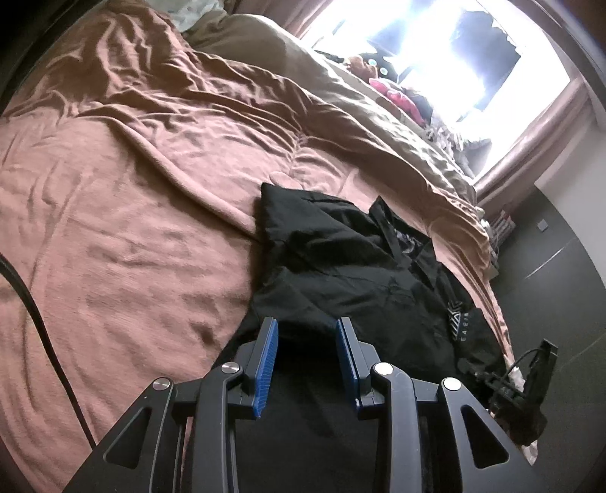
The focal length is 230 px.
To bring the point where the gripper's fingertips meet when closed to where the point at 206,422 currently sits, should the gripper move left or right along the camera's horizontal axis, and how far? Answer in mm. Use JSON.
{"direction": "left", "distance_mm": 27}

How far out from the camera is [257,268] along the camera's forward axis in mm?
214

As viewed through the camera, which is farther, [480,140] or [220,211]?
[480,140]

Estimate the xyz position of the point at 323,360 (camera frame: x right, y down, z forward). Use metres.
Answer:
(0.015, 0.078, 0.174)

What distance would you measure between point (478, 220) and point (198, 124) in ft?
3.18

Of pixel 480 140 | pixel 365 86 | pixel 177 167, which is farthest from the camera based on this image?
pixel 480 140

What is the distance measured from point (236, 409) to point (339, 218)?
0.28 m

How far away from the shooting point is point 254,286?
0.20 meters

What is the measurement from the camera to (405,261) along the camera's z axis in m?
0.35

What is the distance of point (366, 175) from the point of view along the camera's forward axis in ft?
1.68

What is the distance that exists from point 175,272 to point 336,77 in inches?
35.52

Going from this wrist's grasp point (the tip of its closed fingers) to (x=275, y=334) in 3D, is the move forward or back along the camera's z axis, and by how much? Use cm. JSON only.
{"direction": "back", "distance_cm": 2.2}

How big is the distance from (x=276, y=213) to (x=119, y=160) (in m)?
0.20

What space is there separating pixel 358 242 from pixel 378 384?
7.87 inches

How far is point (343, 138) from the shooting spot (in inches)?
19.60

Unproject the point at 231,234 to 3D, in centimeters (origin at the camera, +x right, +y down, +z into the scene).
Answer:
(-7.1, -2.7, 22.1)

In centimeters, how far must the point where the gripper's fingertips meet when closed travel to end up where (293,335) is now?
3.7

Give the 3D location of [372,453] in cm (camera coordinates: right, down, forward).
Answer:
(5.7, 16.0, 14.0)

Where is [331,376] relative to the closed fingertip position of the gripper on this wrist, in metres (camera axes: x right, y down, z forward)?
(0.022, 0.056, 0.039)

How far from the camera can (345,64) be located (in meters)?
1.12

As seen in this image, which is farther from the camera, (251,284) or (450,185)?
(450,185)

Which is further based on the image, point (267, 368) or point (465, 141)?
point (465, 141)

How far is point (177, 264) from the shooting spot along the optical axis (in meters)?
0.17

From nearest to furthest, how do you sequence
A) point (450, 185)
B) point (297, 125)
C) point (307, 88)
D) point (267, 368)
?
point (267, 368) < point (297, 125) < point (307, 88) < point (450, 185)

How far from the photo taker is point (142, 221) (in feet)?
0.56

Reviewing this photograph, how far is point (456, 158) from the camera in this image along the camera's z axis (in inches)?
55.73

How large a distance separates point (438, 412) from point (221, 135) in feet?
1.32
